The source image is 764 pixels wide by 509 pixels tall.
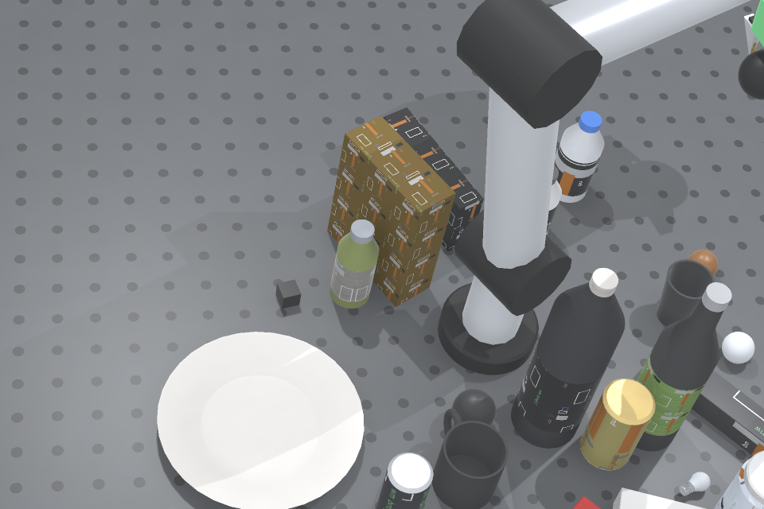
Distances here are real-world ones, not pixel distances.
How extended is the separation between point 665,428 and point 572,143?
43.2 cm

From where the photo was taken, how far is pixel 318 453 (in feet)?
6.172

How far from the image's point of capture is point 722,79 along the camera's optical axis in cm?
238.8

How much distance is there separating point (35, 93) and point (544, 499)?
0.924 m

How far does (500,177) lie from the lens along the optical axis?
1.672m

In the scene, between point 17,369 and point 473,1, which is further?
point 473,1

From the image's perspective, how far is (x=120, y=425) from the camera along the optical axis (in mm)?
1874

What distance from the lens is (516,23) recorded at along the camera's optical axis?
148.4 centimetres

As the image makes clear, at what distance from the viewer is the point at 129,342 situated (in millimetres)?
1948

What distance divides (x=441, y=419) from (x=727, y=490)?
0.365m

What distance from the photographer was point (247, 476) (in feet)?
6.074

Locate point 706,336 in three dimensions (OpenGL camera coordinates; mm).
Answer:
(381, -97, -1785)

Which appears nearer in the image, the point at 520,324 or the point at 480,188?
the point at 520,324

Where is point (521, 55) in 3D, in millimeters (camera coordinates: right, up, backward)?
(135, 193, -1474)

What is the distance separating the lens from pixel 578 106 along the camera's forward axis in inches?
90.92

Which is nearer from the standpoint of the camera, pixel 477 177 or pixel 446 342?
pixel 446 342

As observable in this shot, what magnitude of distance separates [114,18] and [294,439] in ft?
2.506
